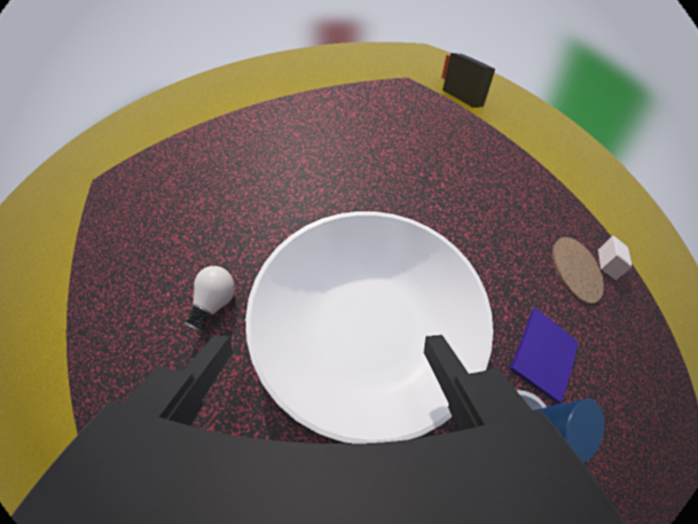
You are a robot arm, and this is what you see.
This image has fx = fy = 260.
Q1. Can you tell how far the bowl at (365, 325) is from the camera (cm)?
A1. Approx. 18.8 cm

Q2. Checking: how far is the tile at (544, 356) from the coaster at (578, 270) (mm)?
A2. Approx. 131 mm

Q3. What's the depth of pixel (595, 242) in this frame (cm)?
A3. Approx. 25.3 cm

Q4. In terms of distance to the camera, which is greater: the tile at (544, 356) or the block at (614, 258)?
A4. The block

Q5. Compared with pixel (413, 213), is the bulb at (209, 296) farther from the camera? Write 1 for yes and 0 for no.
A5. 0

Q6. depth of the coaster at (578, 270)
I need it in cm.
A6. Approx. 22.2 cm

